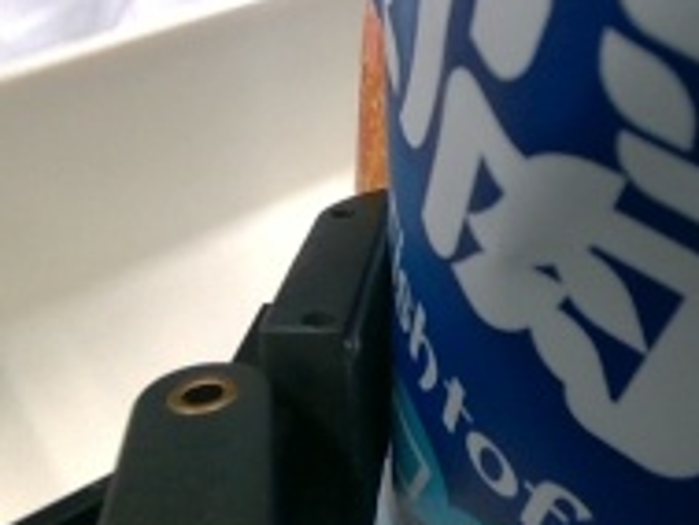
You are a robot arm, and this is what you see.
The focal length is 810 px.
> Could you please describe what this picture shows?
The picture shows a close-up of a black gripper part beside a blue cylindrical object with white markings, with a pale surface and a sliver of something orange-brown behind them.
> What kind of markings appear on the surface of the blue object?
It bears large white stylised characters along with smaller white lettering.
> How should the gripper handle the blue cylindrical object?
It should close gently around the curved side so that the surface is not dented.
> Depth comparison between point x=24, y=508 and point x=175, y=264: which is farther? Answer in JSON.
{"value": "point x=175, y=264"}
> What's the depth to point x=456, y=434? Answer in inches. Answer in JSON.
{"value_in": 2.8}
> The point @ x=42, y=175 is how far from the camera? Answer in inches. Answer in JSON.
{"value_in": 8.4}
